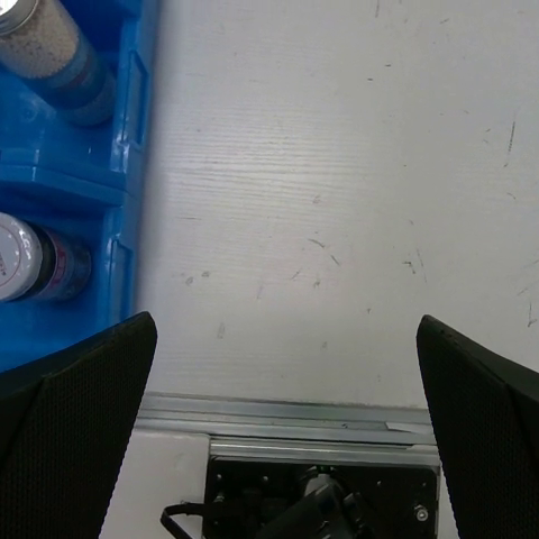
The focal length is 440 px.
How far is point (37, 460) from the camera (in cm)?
8.5
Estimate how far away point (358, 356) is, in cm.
39.3
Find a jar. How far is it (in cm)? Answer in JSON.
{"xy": [0, 257], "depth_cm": 28.9}
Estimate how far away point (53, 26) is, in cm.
27.7
